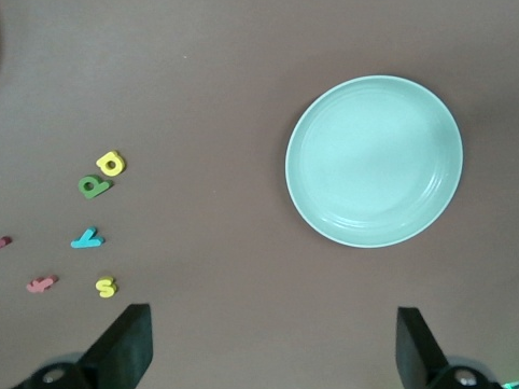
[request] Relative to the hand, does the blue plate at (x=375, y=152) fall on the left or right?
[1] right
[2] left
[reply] 1
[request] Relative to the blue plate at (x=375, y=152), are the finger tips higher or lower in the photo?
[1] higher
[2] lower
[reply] 2
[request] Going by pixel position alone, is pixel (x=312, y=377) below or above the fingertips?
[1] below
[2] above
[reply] 1
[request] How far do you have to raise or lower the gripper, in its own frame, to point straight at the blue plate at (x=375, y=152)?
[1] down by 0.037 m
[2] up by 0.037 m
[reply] 2
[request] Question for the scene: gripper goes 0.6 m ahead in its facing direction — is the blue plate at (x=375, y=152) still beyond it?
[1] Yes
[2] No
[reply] 2
